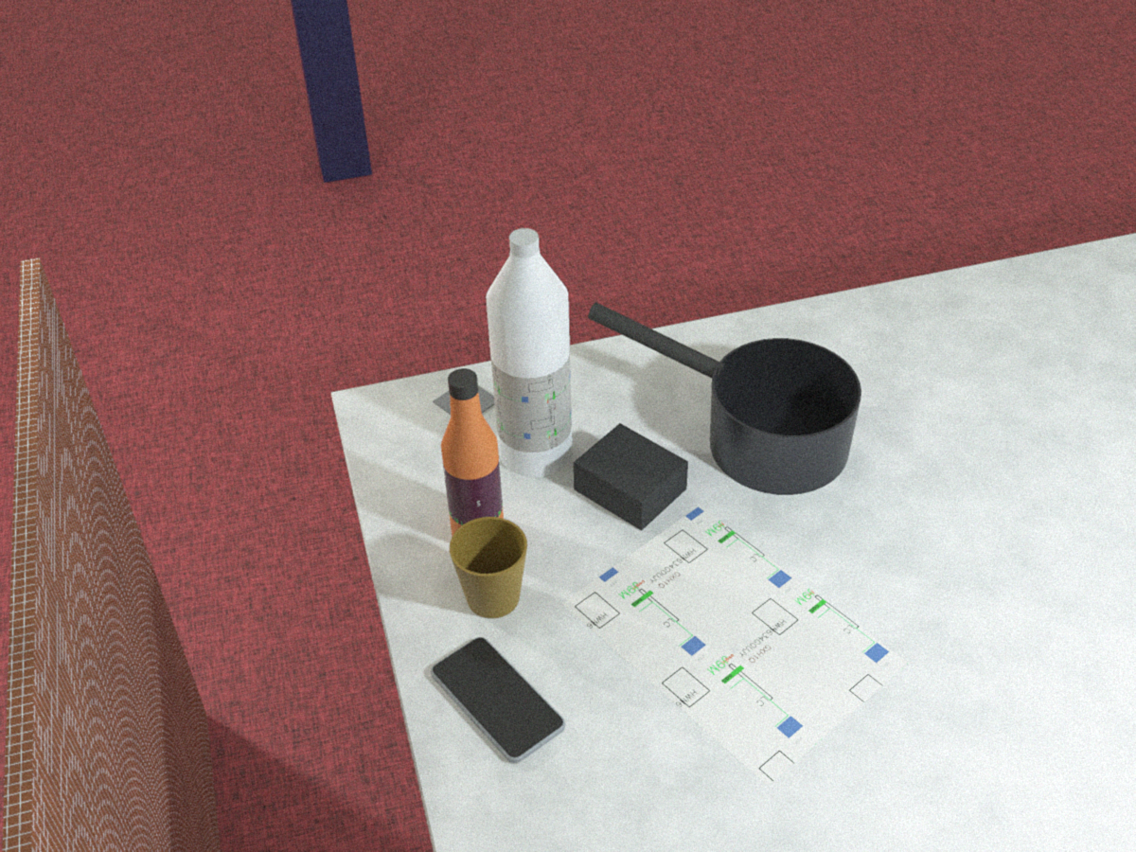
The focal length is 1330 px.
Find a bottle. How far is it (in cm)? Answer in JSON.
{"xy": [470, 455], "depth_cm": 138.1}
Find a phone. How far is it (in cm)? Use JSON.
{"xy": [498, 700], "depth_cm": 132.8}
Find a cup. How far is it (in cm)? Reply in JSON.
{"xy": [489, 555], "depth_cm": 142.9}
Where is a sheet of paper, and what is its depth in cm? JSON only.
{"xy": [736, 642], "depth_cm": 138.2}
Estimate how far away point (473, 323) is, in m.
2.725
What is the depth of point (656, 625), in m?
1.400
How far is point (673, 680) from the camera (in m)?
1.350
